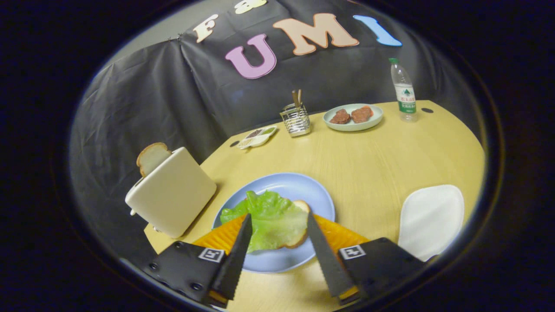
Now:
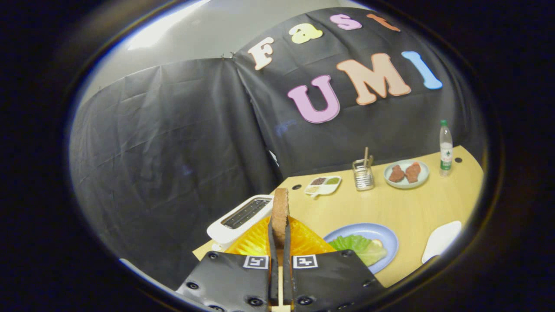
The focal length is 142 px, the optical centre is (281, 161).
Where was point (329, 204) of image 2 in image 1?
[257, 155]
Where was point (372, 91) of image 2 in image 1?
[311, 43]
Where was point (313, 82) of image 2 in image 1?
[248, 42]
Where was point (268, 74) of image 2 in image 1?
[208, 43]
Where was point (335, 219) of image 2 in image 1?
[259, 169]
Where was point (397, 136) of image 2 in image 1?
[345, 84]
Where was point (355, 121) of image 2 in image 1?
[296, 72]
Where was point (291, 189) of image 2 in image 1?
[228, 146]
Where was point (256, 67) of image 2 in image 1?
[198, 40]
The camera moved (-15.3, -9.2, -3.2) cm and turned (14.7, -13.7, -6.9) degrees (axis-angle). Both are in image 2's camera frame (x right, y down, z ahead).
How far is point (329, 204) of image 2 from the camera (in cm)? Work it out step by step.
In image 1: (257, 155)
Lens distortion: too large to triangulate
Depth by eye ≈ 50.7 cm
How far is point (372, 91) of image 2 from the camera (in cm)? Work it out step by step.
In image 1: (311, 43)
Lens distortion: too large to triangulate
Depth by eye ≈ 58.4 cm
